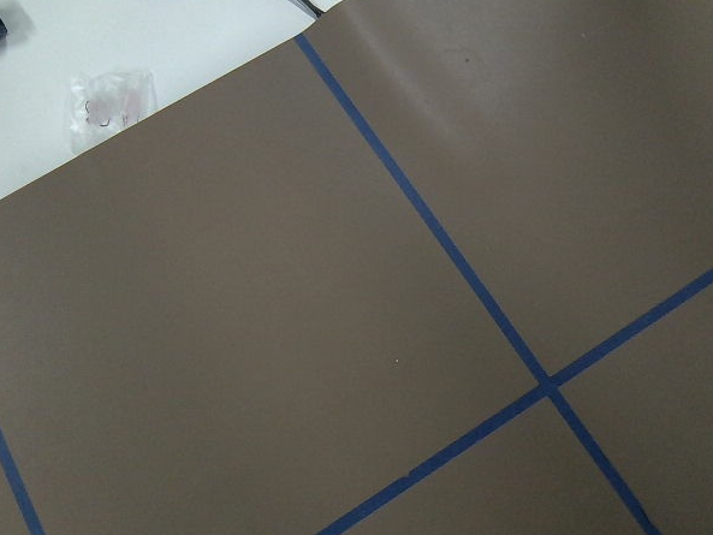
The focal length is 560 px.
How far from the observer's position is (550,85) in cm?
52.4

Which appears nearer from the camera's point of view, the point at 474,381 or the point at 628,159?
the point at 474,381

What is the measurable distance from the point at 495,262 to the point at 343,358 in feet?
0.508

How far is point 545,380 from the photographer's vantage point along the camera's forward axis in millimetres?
452

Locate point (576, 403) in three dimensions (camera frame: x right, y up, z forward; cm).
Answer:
(17.7, -10.9, 44.6)

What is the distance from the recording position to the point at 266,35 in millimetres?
677

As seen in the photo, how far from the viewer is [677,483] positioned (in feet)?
1.398

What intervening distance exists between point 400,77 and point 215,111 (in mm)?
179

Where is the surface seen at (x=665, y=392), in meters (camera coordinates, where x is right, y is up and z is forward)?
(0.248, -0.101, 0.445)

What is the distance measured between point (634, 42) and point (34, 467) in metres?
0.653

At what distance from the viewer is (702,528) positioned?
1.367 ft

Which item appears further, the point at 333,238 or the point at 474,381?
the point at 333,238

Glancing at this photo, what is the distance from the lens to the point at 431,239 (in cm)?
48.9

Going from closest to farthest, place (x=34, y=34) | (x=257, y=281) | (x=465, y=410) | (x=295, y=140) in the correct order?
(x=465, y=410) < (x=257, y=281) < (x=295, y=140) < (x=34, y=34)

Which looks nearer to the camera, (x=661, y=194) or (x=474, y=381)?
(x=474, y=381)

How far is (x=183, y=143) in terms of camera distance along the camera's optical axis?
525mm

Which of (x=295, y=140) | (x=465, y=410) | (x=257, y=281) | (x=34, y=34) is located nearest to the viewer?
(x=465, y=410)

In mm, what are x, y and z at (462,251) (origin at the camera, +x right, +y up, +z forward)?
(92, 14, 485)

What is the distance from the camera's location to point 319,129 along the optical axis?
1.716ft

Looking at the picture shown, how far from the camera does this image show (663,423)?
0.439 meters

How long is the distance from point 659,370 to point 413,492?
0.222 meters

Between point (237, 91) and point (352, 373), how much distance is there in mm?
289

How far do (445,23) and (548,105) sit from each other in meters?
0.130
